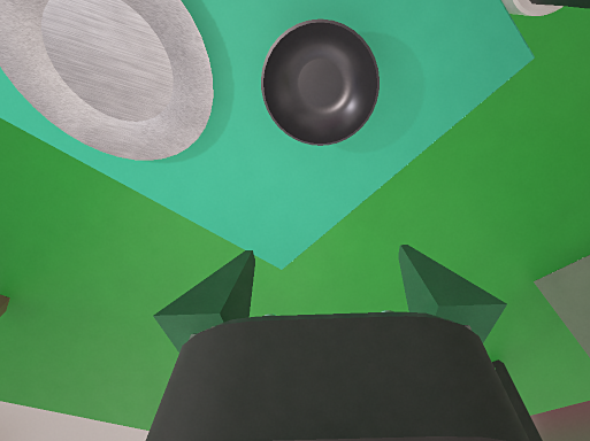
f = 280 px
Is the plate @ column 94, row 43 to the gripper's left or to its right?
left
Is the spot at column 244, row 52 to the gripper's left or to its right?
left
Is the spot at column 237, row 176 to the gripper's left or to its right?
left
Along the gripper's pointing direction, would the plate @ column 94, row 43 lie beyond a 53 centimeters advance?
Nope.
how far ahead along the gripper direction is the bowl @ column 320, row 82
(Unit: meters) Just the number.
0.317
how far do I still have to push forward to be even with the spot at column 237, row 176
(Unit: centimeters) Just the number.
32.4
